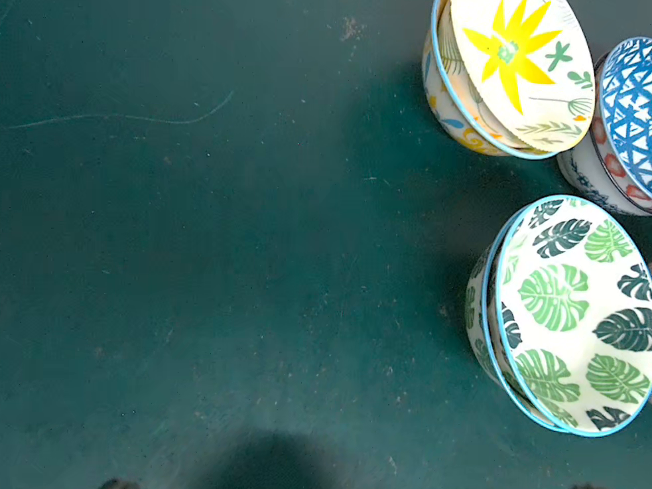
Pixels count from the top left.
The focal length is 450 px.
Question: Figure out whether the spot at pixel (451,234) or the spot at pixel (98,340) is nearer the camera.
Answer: the spot at pixel (98,340)

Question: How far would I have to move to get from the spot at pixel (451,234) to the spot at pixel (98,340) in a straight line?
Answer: 21.0 centimetres

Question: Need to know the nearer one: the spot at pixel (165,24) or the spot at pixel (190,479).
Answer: the spot at pixel (190,479)

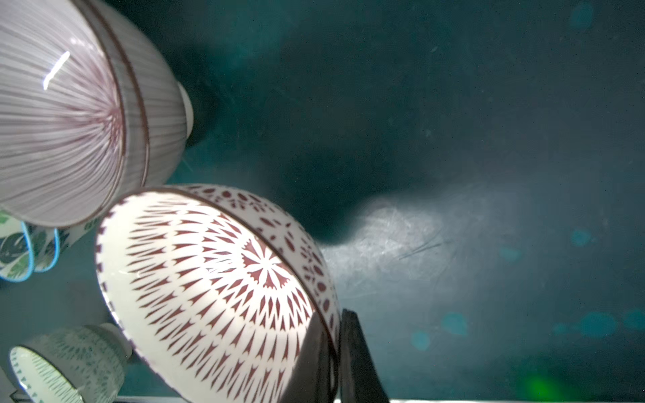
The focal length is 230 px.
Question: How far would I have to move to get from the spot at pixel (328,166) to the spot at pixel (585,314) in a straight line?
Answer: 17.7 centimetres

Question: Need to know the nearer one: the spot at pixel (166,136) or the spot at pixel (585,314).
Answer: the spot at pixel (166,136)

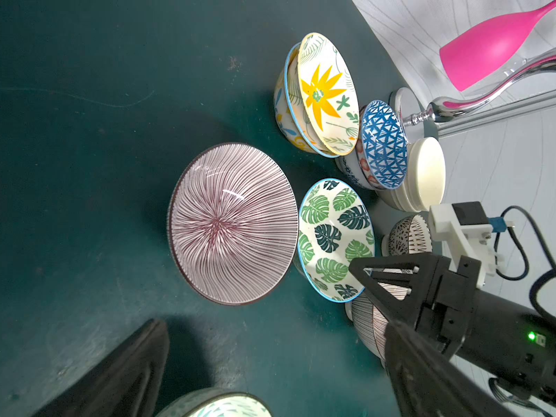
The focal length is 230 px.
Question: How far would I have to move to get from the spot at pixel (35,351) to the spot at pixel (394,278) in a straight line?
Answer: 27.7 centimetres

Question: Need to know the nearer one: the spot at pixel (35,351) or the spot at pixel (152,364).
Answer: the spot at pixel (152,364)

